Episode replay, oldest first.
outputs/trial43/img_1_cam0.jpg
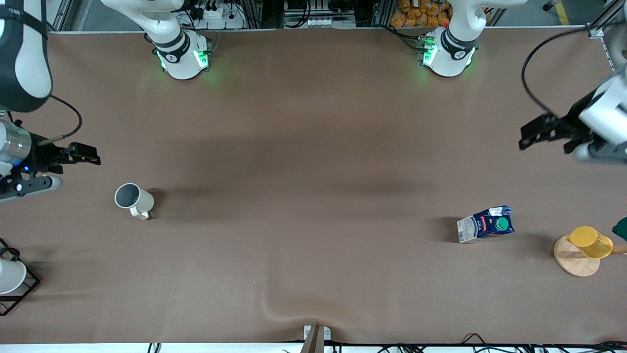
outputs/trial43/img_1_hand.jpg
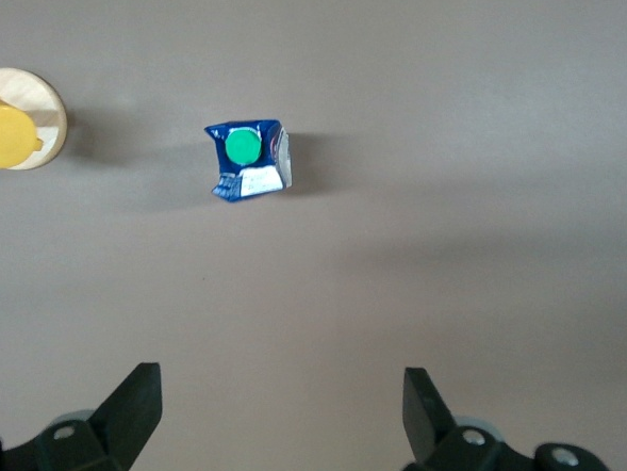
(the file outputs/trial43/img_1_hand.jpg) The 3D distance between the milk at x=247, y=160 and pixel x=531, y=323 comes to 0.504 metres.
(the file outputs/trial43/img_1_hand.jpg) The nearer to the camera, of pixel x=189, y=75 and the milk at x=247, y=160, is the milk at x=247, y=160.
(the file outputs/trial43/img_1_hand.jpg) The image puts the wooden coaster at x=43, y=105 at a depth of 0.535 metres.
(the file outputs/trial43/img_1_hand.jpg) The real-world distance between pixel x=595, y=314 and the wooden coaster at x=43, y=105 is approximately 0.841 metres.
